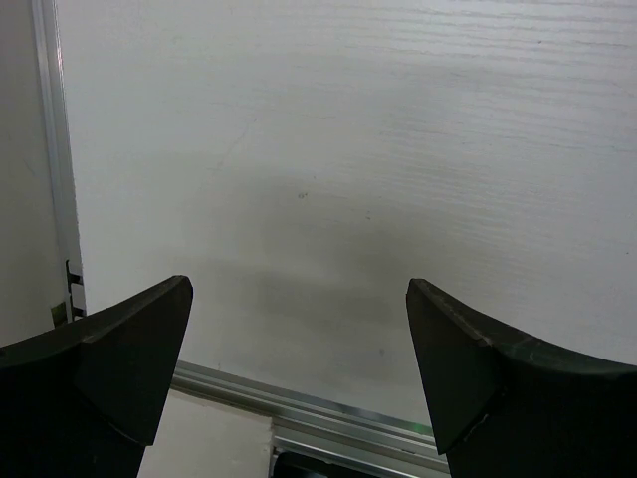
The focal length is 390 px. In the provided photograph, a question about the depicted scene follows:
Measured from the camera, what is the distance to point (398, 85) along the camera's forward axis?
0.618 ft

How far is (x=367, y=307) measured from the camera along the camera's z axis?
22.9 cm

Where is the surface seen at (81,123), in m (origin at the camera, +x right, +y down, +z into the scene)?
(-0.144, -0.074, 0.242)

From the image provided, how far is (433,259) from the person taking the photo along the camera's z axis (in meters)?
0.211

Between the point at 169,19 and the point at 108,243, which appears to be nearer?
the point at 169,19

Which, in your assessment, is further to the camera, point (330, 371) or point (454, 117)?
point (330, 371)

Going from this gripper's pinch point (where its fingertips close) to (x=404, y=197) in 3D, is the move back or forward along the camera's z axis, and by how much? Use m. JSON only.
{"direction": "forward", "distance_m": 0.055}

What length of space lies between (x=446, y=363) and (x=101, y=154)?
0.235m

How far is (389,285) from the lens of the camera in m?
0.222

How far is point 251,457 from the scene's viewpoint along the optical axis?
0.276 metres

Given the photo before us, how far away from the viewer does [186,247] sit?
9.78 inches

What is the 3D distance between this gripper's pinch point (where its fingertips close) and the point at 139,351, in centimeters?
6.1

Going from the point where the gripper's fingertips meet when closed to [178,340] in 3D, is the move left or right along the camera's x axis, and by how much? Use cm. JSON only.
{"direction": "left", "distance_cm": 4.2}

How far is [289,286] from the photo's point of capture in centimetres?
23.8

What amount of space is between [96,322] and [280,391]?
19.2 cm

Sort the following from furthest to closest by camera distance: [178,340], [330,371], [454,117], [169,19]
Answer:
[330,371] > [169,19] > [454,117] > [178,340]

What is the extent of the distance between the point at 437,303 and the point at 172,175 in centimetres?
18.0

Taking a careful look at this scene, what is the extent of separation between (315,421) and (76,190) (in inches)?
8.87

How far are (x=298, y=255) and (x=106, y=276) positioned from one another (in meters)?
0.145

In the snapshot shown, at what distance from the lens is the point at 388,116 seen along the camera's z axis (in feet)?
0.636

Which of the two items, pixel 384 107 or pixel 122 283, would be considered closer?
pixel 384 107

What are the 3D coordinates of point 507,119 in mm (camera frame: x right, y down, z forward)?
(92, -57, 181)

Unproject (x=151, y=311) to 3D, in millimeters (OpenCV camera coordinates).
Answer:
(-47, 20, 115)

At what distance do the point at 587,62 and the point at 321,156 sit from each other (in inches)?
4.93

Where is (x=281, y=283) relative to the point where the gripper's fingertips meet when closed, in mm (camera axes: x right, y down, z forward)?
(-13, 8, 90)

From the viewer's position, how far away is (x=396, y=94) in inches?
7.47

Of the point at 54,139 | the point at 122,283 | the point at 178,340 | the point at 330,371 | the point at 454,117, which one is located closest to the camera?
the point at 178,340
